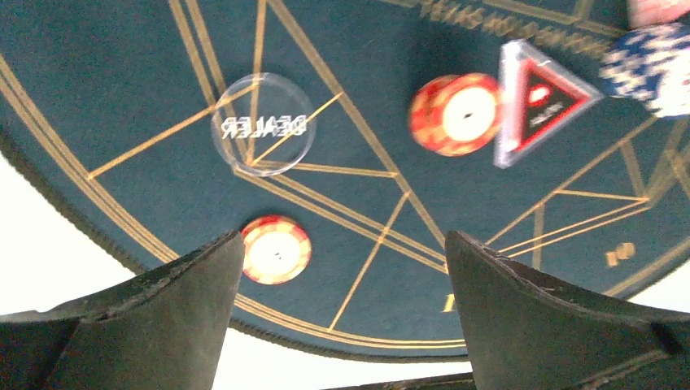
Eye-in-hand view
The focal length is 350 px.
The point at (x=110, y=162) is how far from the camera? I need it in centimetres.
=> It's about 17 centimetres away.
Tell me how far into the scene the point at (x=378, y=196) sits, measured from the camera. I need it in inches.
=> I'd say 8 inches.
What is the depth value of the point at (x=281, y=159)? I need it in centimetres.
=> I'd say 19 centimetres.
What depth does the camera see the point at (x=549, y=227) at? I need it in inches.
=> Close to 10 inches.
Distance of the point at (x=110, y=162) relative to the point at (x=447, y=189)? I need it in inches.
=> approx 7 inches
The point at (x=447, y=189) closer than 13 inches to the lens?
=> yes
